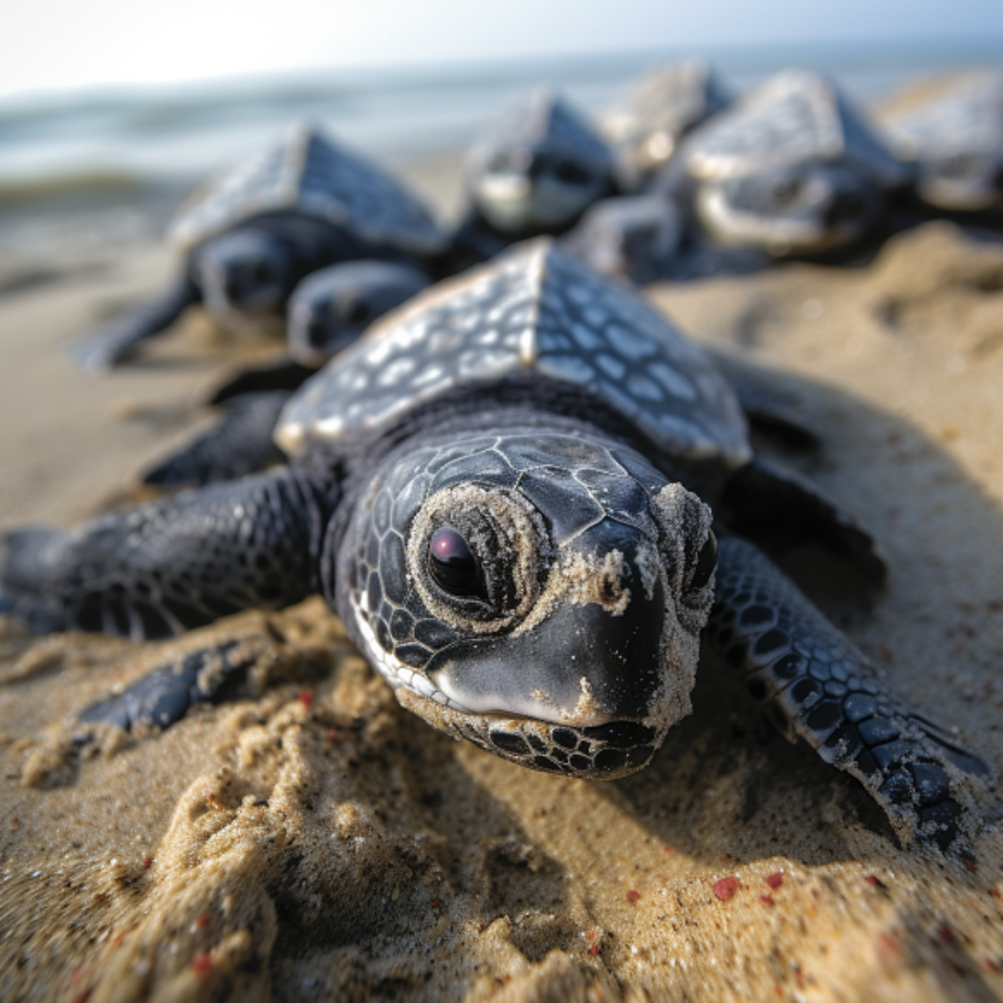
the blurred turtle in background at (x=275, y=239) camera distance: 112 millimetres.
